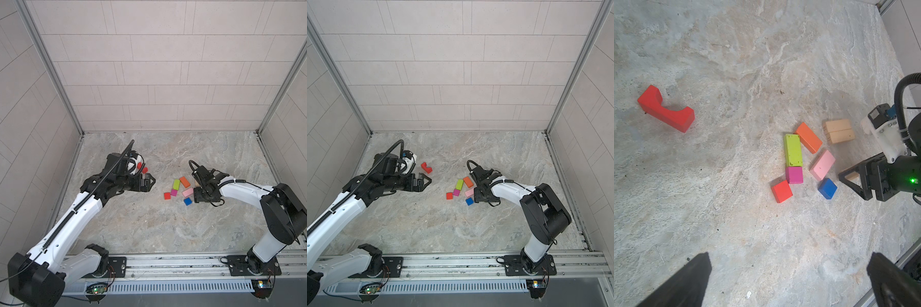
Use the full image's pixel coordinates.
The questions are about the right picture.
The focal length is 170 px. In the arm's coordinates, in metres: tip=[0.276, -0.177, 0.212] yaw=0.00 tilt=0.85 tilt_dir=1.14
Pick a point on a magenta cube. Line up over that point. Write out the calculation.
Magenta cube: at (793, 174)
Going straight down, the gripper lands at: (731, 233)
Error right in the picture ~ 0.101 m
Error up in the picture ~ 0.094 m
Picture right, in the arm's axes = (cos(yaw), sin(yaw)) = (cos(0.00), sin(0.00)) = (1.000, 0.000)
Picture up, in the arm's axes = (-sin(yaw), cos(yaw)) = (0.000, 1.000)
Move = error right * picture right + error up * picture up = 0.101 * (1.000, 0.000) + 0.094 * (0.000, 1.000) = (0.101, 0.094) m
New position = tip + move = (0.276, -0.177) + (0.101, 0.094) = (0.377, -0.083) m
Length of the move = sqrt(0.101**2 + 0.094**2) = 0.138 m
Already lined up (within 0.02 m)? 0.138 >= 0.02, so no
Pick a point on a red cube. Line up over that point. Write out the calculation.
Red cube: at (782, 191)
Going straight down, the gripper lands at: (731, 233)
Error right in the picture ~ 0.078 m
Error up in the picture ~ 0.064 m
Picture right, in the arm's axes = (cos(yaw), sin(yaw)) = (cos(0.00), sin(0.00)) = (1.000, 0.000)
Picture up, in the arm's axes = (-sin(yaw), cos(yaw)) = (0.000, 1.000)
Move = error right * picture right + error up * picture up = 0.078 * (1.000, 0.000) + 0.064 * (0.000, 1.000) = (0.078, 0.064) m
New position = tip + move = (0.276, -0.177) + (0.078, 0.064) = (0.354, -0.113) m
Length of the move = sqrt(0.078**2 + 0.064**2) = 0.101 m
Already lined up (within 0.02 m)? 0.101 >= 0.02, so no
